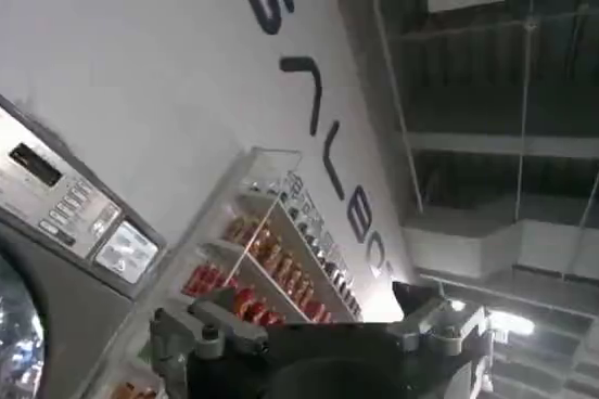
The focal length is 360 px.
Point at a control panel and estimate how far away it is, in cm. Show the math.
Pixel: (48, 184)
Endpoints: (15, 215), (61, 158)
Apparent size = √((61 - 15)² + (215 - 158)²) = 73 px
Real size ≈ 10.6 cm
Depth = focal length · real size / apparent size = 360 · 10.6 / 73 = 52.3 cm
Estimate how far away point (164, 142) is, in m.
1.680
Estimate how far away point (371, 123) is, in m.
3.562
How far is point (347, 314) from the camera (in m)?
2.868
